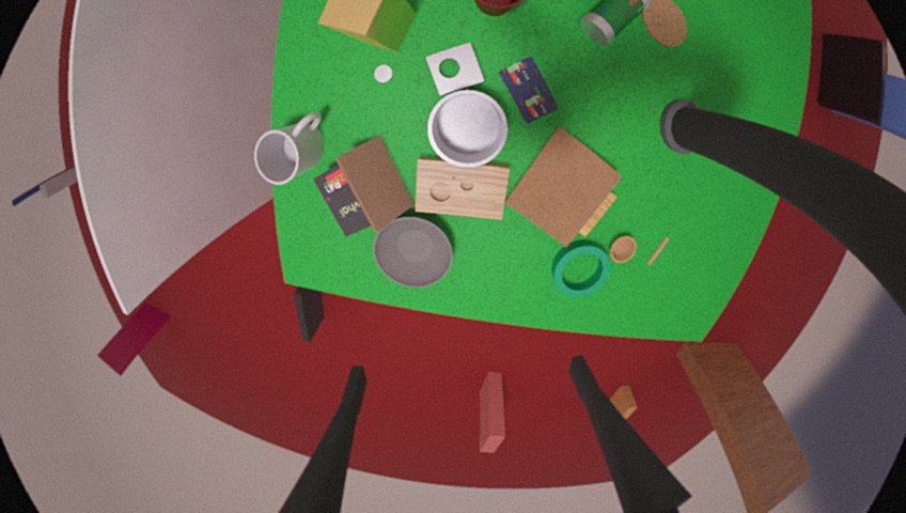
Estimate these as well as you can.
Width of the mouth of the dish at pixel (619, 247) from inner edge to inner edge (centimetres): 4.3
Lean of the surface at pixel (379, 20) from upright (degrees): 0
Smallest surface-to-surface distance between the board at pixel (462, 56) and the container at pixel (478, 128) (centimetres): 0.5
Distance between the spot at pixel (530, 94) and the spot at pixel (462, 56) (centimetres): 10.8
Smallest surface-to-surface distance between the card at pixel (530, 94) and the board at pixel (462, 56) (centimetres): 2.3
